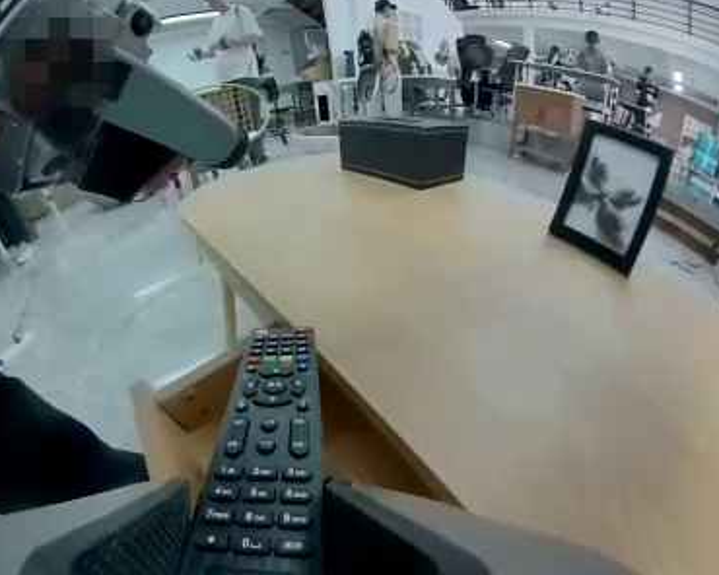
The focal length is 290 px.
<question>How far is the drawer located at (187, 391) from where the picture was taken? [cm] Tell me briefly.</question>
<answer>21.3 cm or so.</answer>
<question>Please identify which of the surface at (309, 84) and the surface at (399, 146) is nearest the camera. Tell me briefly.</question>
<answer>the surface at (399, 146)</answer>
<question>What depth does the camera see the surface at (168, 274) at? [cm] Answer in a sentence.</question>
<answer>I'd say 112.3 cm.</answer>
